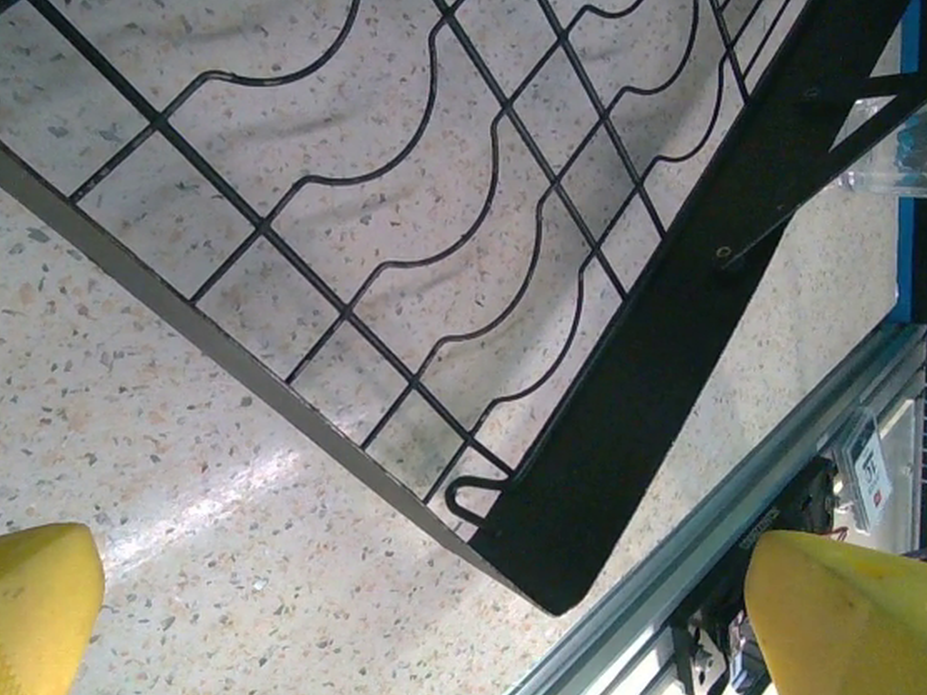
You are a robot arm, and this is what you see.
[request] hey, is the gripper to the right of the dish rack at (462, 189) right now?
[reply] no
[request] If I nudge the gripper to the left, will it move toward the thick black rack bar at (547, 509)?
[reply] no
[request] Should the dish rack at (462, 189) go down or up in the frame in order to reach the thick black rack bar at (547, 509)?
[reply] down
